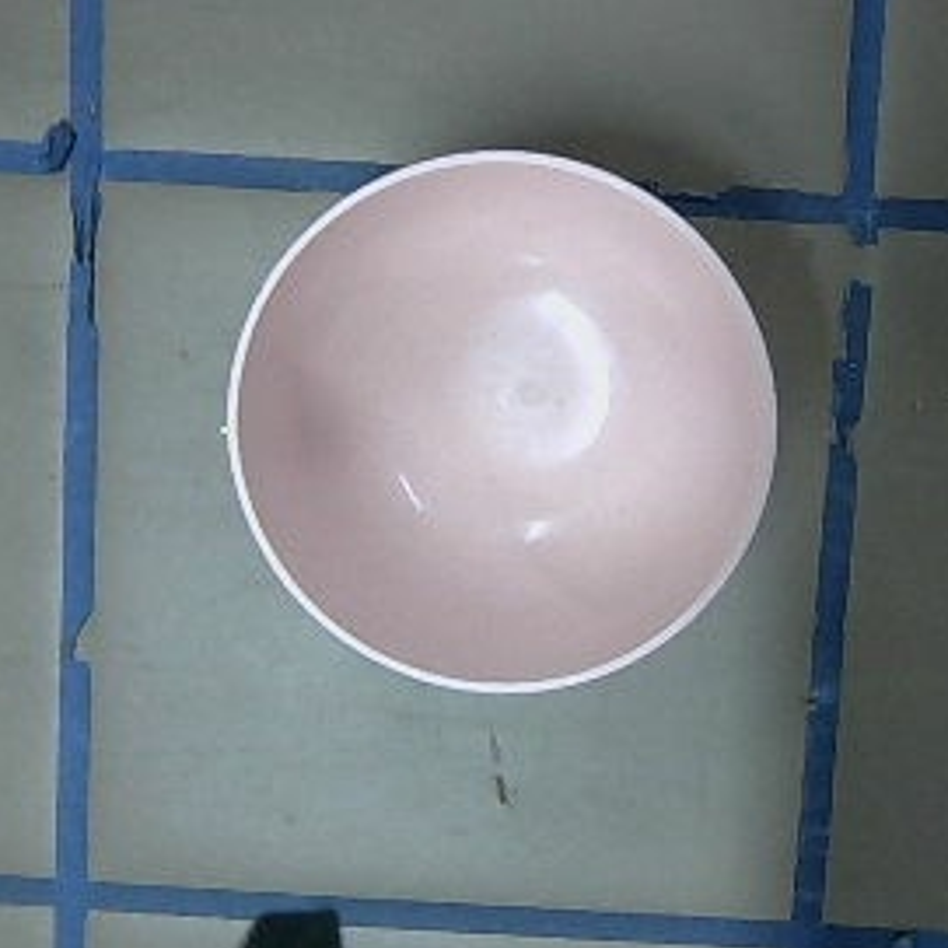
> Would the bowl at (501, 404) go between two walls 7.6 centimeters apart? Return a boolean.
False
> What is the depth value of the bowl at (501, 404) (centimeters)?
About 50.2 centimeters from the camera.
